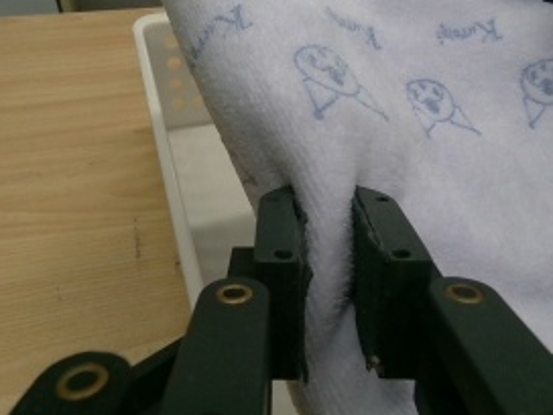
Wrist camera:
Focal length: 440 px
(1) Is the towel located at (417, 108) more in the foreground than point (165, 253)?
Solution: yes
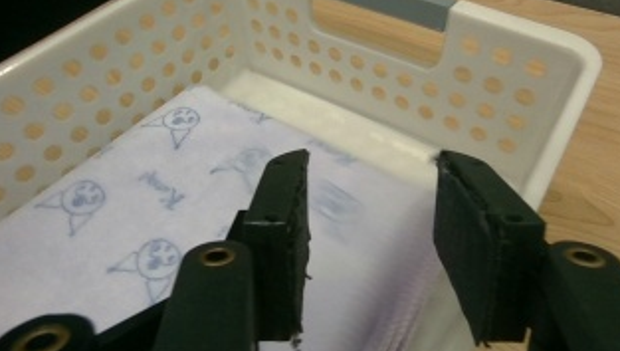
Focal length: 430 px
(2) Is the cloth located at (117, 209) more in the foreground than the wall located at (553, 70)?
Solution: no
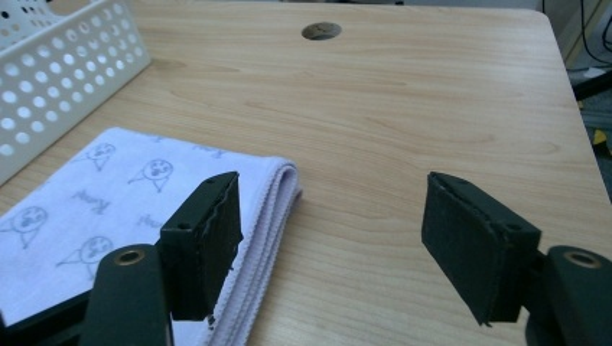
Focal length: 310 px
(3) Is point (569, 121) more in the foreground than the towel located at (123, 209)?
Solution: no
